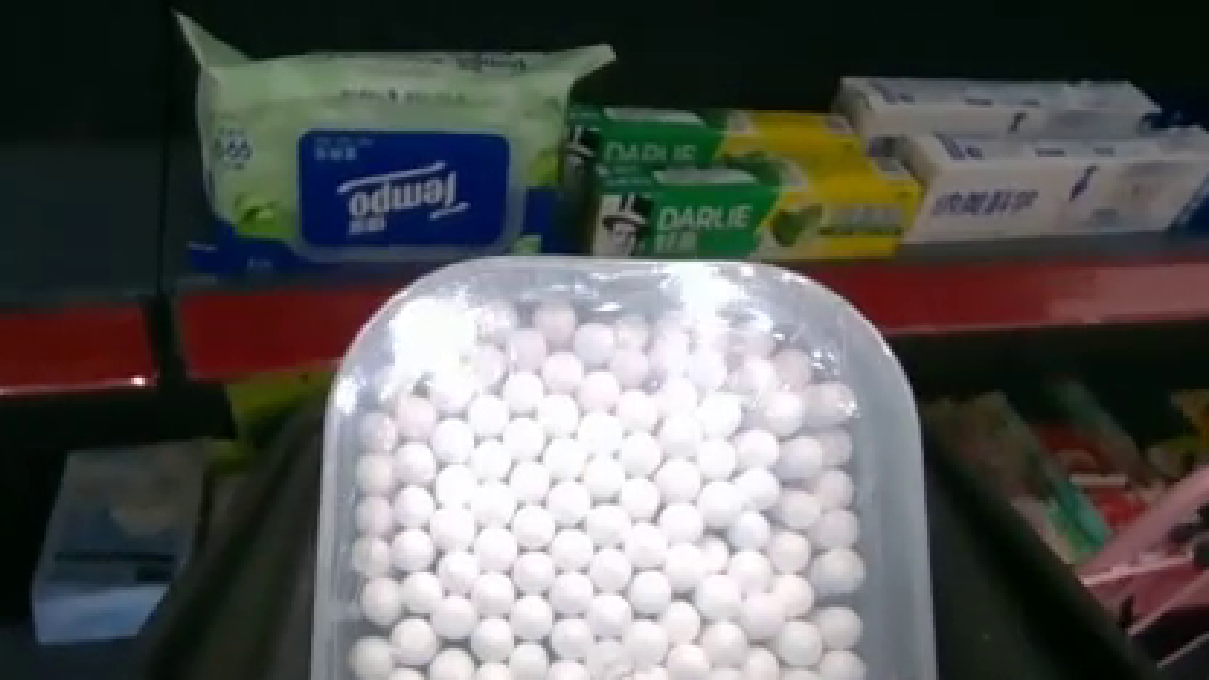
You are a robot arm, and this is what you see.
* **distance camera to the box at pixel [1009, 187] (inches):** 21
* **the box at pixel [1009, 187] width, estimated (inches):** 2
